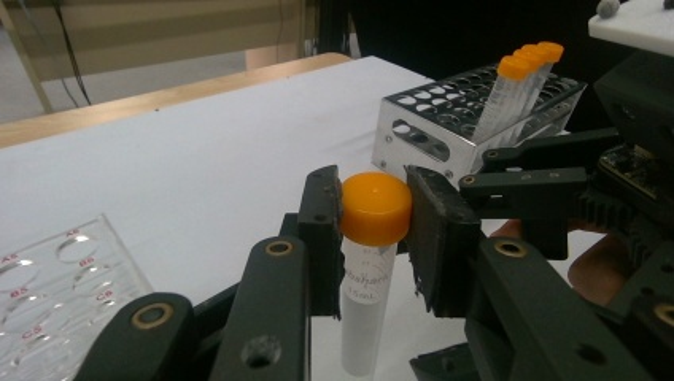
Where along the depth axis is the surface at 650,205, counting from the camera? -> 0.121 meters
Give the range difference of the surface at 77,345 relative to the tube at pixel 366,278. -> 0.037 meters
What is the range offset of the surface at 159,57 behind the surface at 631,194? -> 1.305 meters
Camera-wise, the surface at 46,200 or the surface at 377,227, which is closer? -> the surface at 377,227
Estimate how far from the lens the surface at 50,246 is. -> 0.165 meters
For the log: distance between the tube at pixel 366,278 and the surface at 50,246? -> 0.162 meters
